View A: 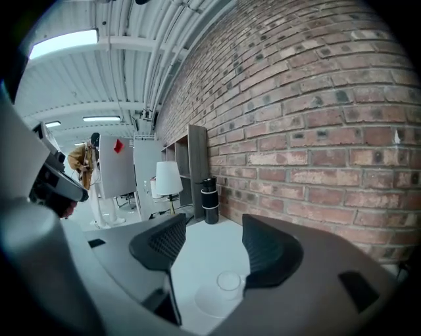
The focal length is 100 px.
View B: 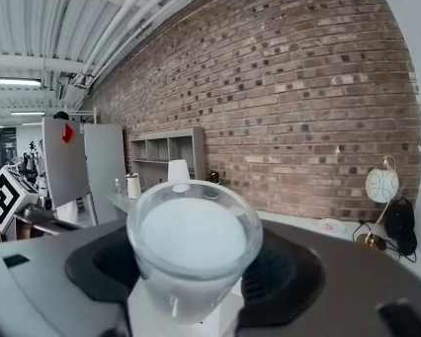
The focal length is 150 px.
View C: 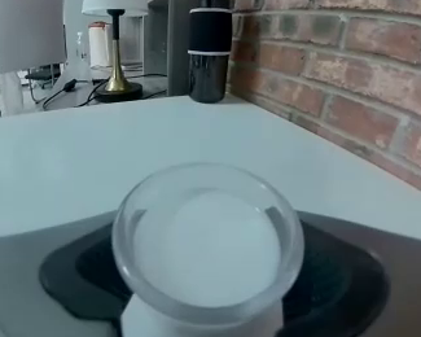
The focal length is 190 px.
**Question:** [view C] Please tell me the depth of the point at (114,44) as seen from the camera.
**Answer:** 37.5 centimetres

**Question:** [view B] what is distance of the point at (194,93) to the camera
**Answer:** 108.2 centimetres

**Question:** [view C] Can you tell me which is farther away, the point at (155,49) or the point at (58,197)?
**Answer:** the point at (155,49)

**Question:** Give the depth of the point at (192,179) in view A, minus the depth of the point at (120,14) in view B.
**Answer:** -21.6 centimetres

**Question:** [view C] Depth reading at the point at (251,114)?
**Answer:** 36.0 centimetres

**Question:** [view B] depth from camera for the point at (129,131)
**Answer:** 171.0 centimetres

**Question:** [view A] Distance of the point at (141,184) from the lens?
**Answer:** 138.1 centimetres

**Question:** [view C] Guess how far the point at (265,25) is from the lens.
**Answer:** 31.0 centimetres

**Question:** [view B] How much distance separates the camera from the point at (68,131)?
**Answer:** 107.2 centimetres

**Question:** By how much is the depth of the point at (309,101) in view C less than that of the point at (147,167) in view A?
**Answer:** 113.9 centimetres

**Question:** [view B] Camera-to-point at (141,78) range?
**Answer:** 141.9 centimetres

